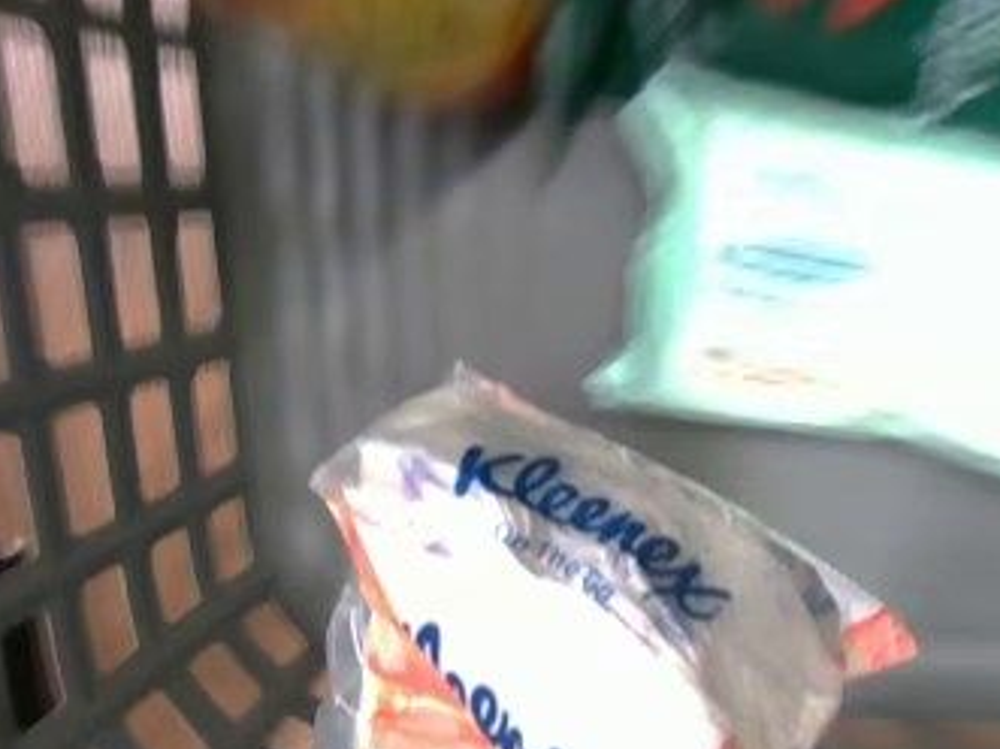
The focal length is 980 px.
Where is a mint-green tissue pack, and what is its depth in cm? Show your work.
Location: (910, 285)
Opposite edges: (875, 435), (923, 130)
Span in pixels = sqrt((923 - 875)^2 + (435 - 130)^2) = 309 px
Real span: about 7.2 cm
Distance from the camera = focal length * real span / span in pixels = 980 * 7.2 / 309 = 22.8 cm
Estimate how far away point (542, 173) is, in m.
0.242
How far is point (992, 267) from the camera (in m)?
0.225
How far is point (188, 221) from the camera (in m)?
0.229
